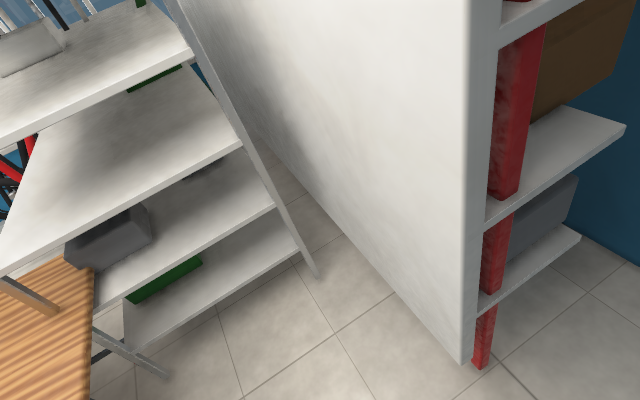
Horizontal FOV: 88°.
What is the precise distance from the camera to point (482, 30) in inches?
18.16

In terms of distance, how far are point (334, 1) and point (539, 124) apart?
670 millimetres

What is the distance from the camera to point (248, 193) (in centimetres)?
181.9

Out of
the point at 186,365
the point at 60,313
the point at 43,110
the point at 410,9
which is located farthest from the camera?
the point at 186,365

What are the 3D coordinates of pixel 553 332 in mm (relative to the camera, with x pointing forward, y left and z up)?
(1630, -1142, -648)

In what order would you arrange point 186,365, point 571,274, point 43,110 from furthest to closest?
point 186,365
point 571,274
point 43,110

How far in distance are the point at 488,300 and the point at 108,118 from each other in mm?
2300

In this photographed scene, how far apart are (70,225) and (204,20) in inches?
66.06

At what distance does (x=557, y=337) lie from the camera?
1611mm

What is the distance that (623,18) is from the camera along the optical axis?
894 mm

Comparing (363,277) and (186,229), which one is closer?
(186,229)

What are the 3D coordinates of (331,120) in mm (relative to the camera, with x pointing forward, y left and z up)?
(1113, -38, 265)

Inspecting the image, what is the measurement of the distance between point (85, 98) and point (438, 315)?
4.709 feet

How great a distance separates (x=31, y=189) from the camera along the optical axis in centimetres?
168.4

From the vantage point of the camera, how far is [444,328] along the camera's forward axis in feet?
4.072

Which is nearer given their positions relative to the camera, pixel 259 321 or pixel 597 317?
pixel 597 317

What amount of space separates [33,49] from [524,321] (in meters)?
2.983

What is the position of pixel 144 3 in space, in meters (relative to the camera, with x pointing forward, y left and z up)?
(2.299, 1.210, 1.355)

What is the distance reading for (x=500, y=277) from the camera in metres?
1.060

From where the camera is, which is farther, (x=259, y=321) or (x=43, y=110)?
(x=259, y=321)

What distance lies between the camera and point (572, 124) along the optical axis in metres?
0.907

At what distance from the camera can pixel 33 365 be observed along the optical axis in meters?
1.304

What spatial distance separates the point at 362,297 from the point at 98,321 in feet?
6.621
